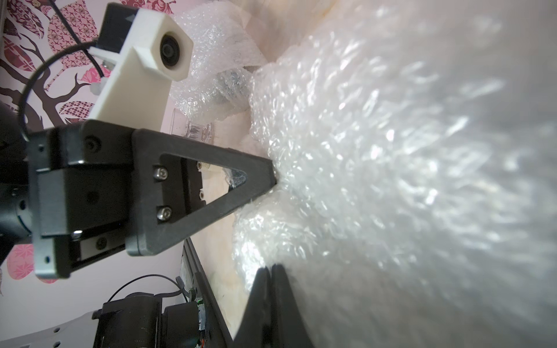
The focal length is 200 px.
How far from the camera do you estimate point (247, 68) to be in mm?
232

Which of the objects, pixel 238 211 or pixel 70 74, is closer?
pixel 238 211

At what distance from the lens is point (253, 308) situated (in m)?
0.067

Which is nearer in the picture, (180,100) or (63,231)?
(63,231)

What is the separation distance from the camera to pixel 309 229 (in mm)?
88

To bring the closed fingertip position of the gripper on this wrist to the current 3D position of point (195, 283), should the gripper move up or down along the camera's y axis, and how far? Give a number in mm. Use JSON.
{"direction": "down", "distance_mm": 186}

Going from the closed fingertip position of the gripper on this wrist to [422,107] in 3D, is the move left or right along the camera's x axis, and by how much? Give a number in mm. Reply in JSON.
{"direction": "right", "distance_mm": 39}

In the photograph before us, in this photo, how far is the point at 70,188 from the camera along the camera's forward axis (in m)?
0.086

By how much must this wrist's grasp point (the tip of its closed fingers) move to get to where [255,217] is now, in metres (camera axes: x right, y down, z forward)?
(-0.010, -0.026, 0.009)

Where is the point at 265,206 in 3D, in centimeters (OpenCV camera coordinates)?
(-0.4, 1.9, 10.6)

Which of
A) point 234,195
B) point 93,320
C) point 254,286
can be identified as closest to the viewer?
point 254,286

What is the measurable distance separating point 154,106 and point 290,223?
0.393 feet

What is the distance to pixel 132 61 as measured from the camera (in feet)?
0.383

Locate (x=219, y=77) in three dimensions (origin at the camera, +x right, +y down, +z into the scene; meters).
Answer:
(-0.068, -0.110, 0.254)

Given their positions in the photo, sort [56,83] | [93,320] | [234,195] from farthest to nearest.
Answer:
[56,83]
[93,320]
[234,195]

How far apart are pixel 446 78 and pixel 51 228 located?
15.1 centimetres

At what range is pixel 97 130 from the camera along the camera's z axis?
3.59 inches

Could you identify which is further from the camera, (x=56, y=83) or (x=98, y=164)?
(x=56, y=83)

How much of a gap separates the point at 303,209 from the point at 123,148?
0.324 feet

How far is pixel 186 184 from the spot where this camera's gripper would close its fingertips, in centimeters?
7.8

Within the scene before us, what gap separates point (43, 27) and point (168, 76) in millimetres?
597

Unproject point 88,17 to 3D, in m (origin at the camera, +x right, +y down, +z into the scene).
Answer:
(-0.455, -0.349, 0.482)

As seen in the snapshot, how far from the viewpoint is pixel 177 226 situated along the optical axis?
11.2cm

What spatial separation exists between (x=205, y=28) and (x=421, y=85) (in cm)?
30.7

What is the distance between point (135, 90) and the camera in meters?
0.123

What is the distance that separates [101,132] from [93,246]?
0.172 ft

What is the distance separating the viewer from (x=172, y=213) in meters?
0.118
